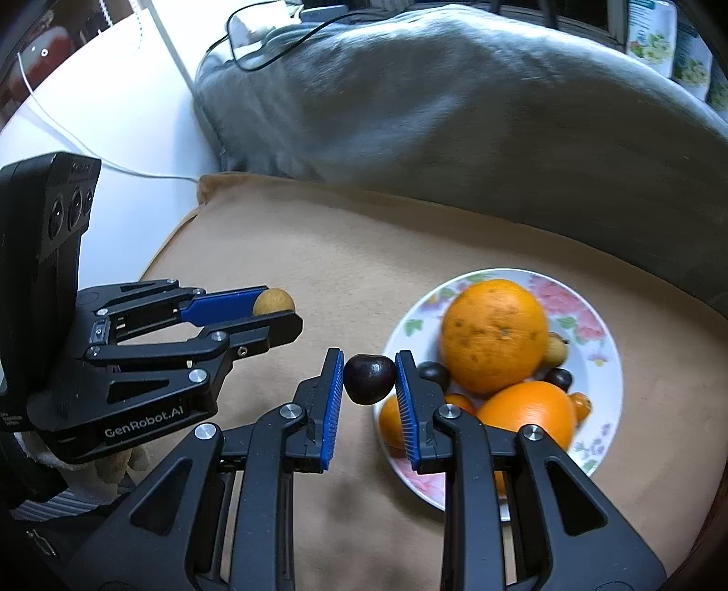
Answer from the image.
The surface at (x=499, y=301) lies at roughly 0.152 metres from the camera.
The surface at (x=368, y=524) lies at a distance from the surface at (x=558, y=409) of about 0.149 metres.
Of the surface at (x=550, y=304) and the surface at (x=368, y=524), the one sitting further away is the surface at (x=550, y=304).
Looking at the surface at (x=171, y=167) and the surface at (x=459, y=146), the camera sits closer to the surface at (x=459, y=146).
The surface at (x=383, y=47) sits 0.160 metres from the camera.
